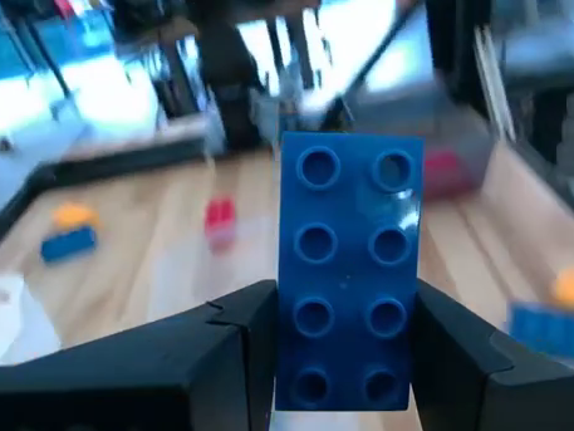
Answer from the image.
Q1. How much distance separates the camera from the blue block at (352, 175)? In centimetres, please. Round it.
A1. Approximately 9 cm

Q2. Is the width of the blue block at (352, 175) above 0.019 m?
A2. Yes

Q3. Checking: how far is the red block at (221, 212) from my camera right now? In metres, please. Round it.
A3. Approximately 0.52 m

